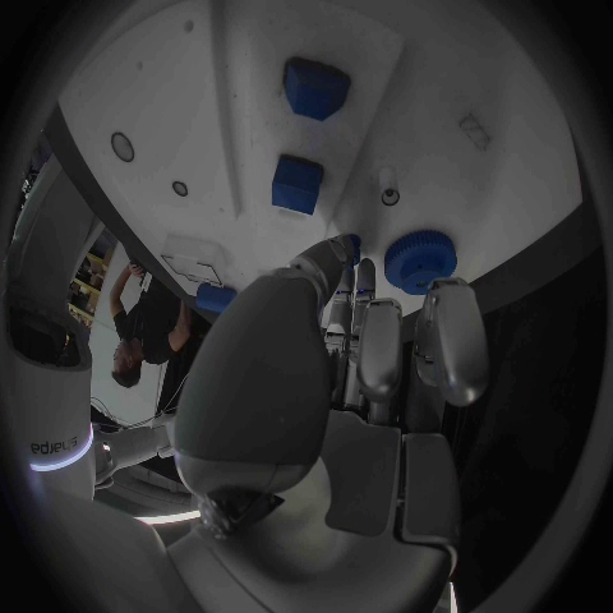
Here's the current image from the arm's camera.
(1) Figure out whether the surface at (381, 166) or the surface at (302, 221) is nearer the camera. Use a full sentence.
Solution: Looking at the surface at (302, 221) and the surface at (381, 166), what sits nearer the lens is the surface at (381, 166).
(2) Which one's further back, the surface at (206, 156) or the surface at (194, 194)? Use a full sentence.
Solution: Of the pair the surface at (206, 156) and the surface at (194, 194), the one farther out is the surface at (194, 194).
(3) If I drew a straight line from the surface at (243, 194) to the surface at (381, 166), how long would it be? Roughly is fine. Use a full sentence.
Solution: The distance separating the surface at (243, 194) and the surface at (381, 166) is roughly 88 mm.
